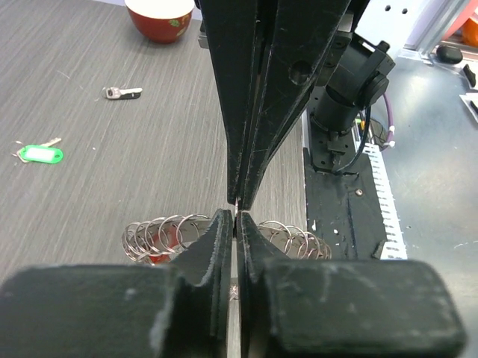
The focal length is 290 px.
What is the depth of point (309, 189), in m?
0.400
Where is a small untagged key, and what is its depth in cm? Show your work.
Pixel: (112, 92)
Endpoints: (102, 93), (140, 93)
Size in the image = 140 − 102 = 38 px
True size ≈ 5.7 cm
Depth = focal length × true size ÷ size in the image = 290 × 5.7 ÷ 38 = 43.5 cm
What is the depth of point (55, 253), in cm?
30.7
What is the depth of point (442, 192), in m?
0.430
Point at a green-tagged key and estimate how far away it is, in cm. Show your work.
Pixel: (33, 153)
Endpoints: (20, 151), (63, 156)
Size in the image = √((63 − 20)² + (156 − 151)²) = 43 px
True size ≈ 5.2 cm
Depth = focal length × true size ÷ size in the image = 290 × 5.2 ÷ 43 = 35.1 cm
